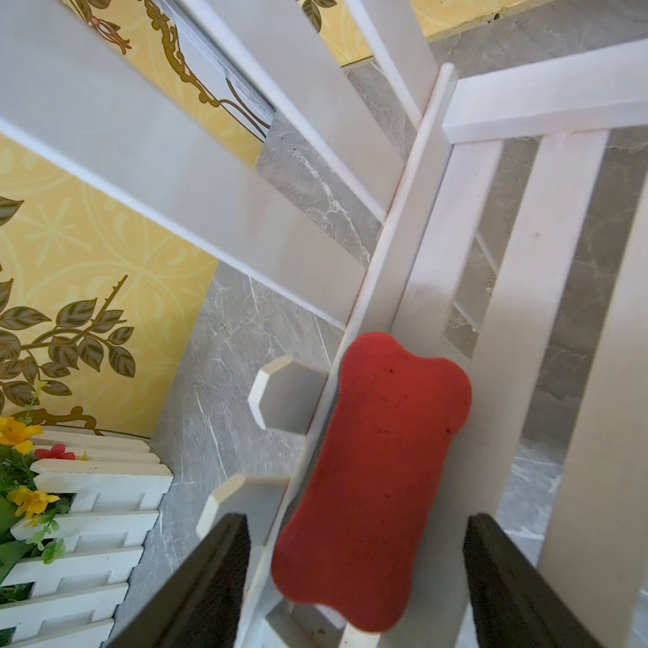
horizontal and vertical end effector correction for the red eraser @ <351, 536> = Left: 0 mm, down: 3 mm
